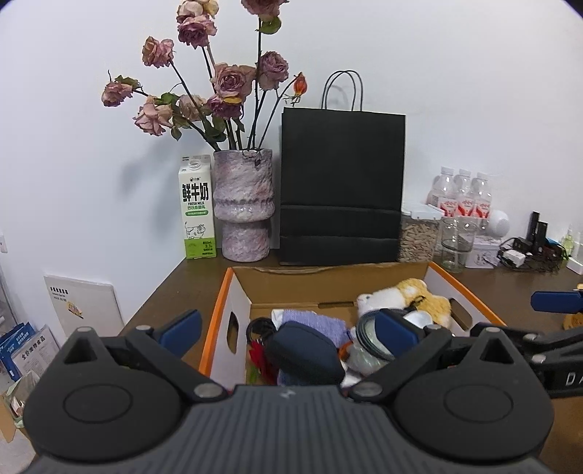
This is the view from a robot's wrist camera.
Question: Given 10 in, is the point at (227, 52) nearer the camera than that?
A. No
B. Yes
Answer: A

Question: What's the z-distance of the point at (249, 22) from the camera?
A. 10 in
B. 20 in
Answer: B

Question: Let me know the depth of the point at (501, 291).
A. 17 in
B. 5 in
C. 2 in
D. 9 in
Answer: A

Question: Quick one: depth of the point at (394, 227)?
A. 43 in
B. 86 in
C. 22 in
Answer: C

